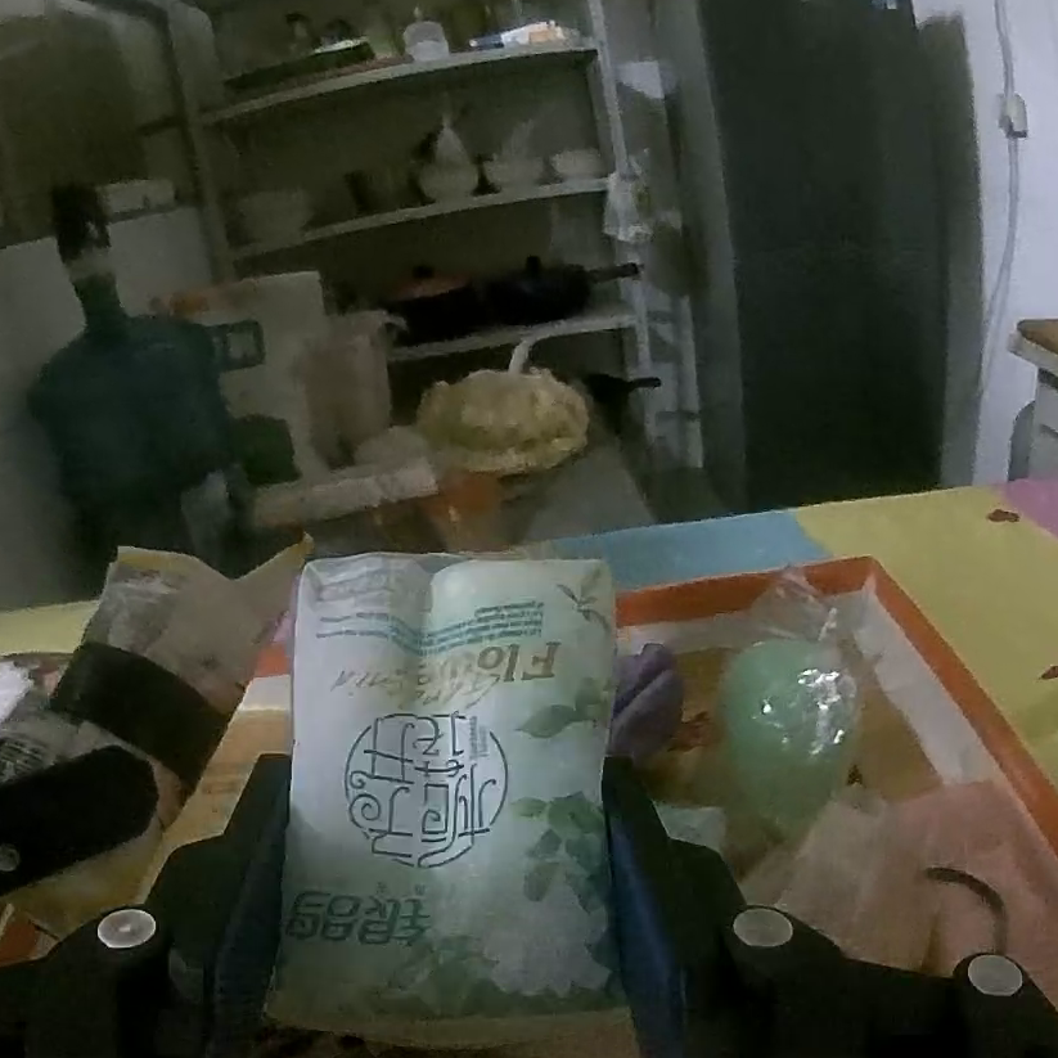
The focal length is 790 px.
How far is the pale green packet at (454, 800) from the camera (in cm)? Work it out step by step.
True size ≈ 4.3 cm
Edges: (292, 795), (600, 805)
Size in pixels = sqrt((600 - 292)^2 + (805 - 795)^2) = 308 px
Depth = focal length * true size / size in pixels = 790 * 4.3 / 308 = 11.0 cm
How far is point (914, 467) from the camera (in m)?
1.86
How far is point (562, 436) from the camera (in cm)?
120.8
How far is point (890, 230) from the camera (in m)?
1.55
